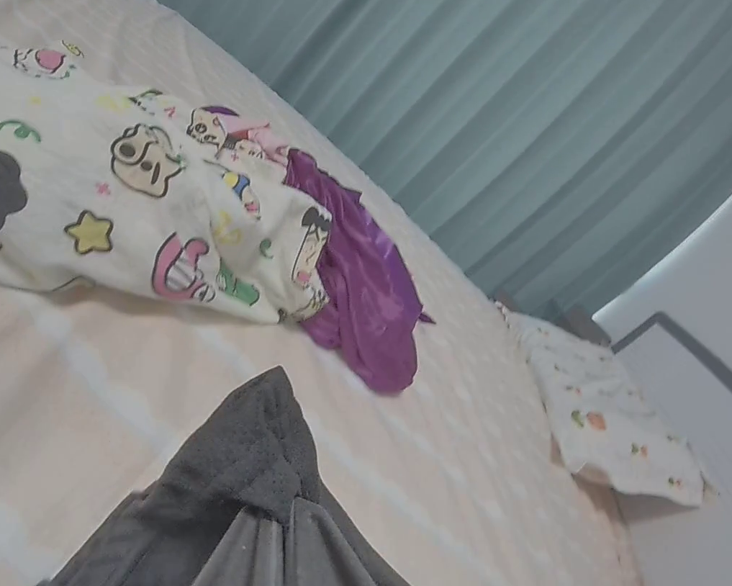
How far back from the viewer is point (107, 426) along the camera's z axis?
12.8 centimetres

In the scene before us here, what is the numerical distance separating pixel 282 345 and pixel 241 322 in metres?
0.036

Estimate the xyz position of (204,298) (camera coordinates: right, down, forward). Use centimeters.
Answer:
(-9.0, 0.2, 19.7)

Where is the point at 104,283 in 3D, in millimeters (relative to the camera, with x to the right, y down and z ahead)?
(-127, -6, 154)

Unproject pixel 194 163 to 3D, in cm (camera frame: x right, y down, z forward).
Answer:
(-9.9, -7.9, 20.1)

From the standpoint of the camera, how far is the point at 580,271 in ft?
5.083

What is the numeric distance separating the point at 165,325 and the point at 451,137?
57.25 inches

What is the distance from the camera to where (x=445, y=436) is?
1.184 feet

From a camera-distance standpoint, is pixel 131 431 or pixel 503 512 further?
pixel 503 512

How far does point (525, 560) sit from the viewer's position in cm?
32.0

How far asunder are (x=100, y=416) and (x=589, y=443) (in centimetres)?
79.2

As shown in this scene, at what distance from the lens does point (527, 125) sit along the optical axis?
1.370 meters

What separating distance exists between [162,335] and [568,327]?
1.562 meters

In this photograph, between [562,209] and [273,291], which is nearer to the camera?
[273,291]

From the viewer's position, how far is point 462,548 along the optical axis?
258mm

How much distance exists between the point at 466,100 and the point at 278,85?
74.6cm

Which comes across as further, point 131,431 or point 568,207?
point 568,207

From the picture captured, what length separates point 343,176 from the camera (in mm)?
884

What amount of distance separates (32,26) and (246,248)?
0.442m

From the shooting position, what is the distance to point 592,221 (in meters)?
1.464

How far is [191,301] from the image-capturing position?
19.8 centimetres

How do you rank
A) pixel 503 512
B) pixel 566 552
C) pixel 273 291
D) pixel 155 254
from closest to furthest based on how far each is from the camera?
pixel 155 254 < pixel 273 291 < pixel 503 512 < pixel 566 552

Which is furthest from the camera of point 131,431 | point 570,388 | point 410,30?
point 410,30
